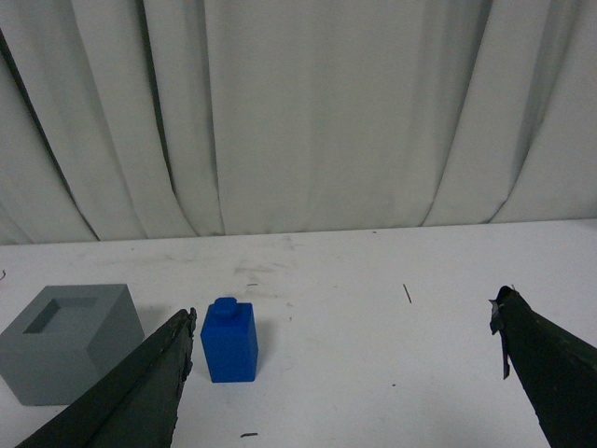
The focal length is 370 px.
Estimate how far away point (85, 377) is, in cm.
34.3
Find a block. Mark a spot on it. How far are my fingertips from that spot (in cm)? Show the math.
Where the fingertips would meet: pixel (328, 312), depth ≈ 10.0 cm
Block: pixel (229, 335), depth ≈ 34.5 cm
Forward = object depth − fingertip depth = 34.5 − 10.0 = 24.5 cm
Right of the fingertips ≈ -7.3 cm
Down from the fingertips ≈ 7.7 cm
Distance = √(forward² + right² + down²) = √(24.5² + (-7.3)² + 7.7²) = 26.7 cm
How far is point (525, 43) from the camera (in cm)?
45.0
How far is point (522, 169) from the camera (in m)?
0.559
